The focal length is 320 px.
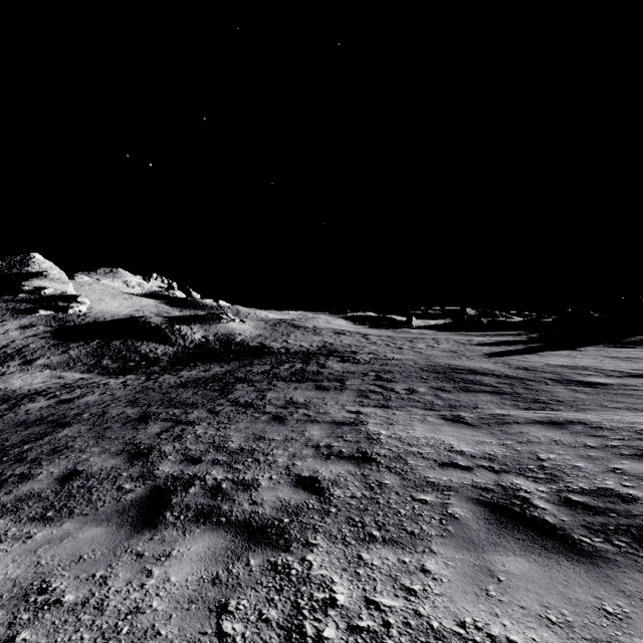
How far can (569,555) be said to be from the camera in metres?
2.53

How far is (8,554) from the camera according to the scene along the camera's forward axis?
3.23 metres

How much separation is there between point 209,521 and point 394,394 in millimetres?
7791

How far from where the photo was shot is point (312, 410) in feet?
29.0

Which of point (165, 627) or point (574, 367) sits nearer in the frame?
point (165, 627)

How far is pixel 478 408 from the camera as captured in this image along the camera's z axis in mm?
8414

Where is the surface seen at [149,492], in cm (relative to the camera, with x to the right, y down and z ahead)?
(-236, 235, 440)

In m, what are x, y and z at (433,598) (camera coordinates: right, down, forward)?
(0.76, 1.87, 2.17)

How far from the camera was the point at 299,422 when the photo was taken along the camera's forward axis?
7.63 meters

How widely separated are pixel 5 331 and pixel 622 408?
52537 mm

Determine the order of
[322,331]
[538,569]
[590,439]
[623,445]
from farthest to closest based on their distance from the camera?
[322,331] > [590,439] > [623,445] > [538,569]

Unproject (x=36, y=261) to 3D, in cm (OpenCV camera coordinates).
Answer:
(-6246, -1311, 7050)

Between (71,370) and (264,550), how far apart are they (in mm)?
29558

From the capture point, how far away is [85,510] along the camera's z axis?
4.10 m

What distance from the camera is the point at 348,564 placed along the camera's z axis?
2.62 meters

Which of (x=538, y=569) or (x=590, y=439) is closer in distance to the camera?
(x=538, y=569)

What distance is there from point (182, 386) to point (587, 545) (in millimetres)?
14860

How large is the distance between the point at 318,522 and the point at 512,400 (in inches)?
312

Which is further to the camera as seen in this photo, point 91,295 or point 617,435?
point 91,295

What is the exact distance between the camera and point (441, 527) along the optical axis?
9.95ft

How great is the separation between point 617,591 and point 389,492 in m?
2.06

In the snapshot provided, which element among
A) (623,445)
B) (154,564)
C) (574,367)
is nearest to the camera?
(154,564)

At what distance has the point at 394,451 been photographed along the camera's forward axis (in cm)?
514
